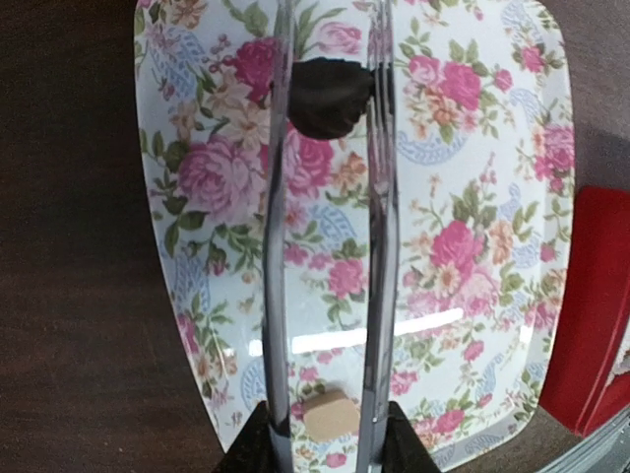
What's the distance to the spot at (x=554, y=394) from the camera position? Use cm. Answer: 19.3 cm
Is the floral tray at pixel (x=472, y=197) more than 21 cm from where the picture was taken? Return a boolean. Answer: false
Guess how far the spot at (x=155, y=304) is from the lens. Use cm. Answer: 13.0 cm
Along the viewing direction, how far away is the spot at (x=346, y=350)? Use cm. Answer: 15.4 cm
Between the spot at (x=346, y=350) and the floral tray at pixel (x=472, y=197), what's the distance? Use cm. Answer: 9.7 cm
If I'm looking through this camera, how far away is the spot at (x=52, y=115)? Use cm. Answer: 9.9 cm
